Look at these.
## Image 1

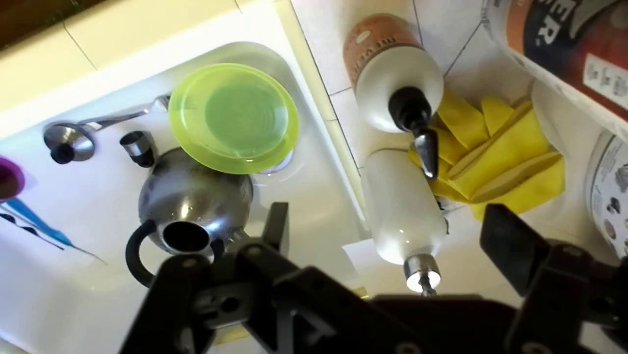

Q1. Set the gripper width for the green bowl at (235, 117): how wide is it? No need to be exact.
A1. 0.18 m

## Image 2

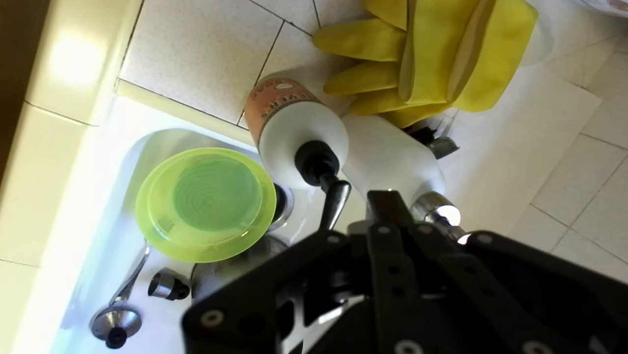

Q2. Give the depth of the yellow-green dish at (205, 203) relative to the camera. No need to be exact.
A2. 0.52 m

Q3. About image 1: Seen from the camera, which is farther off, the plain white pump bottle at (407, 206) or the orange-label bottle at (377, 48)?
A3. the plain white pump bottle

